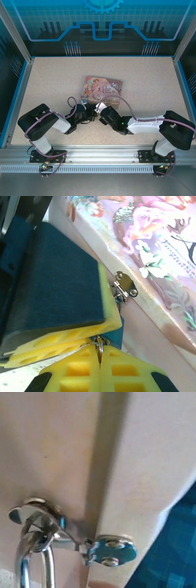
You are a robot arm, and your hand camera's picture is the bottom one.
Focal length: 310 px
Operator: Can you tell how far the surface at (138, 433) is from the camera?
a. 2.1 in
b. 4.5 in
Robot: a.
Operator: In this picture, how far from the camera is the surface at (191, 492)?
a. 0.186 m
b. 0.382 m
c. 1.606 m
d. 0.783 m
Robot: d.
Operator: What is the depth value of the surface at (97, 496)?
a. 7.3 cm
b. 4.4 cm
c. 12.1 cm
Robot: a.
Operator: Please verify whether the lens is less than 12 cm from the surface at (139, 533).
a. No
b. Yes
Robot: b.
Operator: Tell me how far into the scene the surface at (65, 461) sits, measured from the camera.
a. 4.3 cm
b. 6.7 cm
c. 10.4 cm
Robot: b.
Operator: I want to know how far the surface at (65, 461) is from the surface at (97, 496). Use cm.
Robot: 1.2 cm
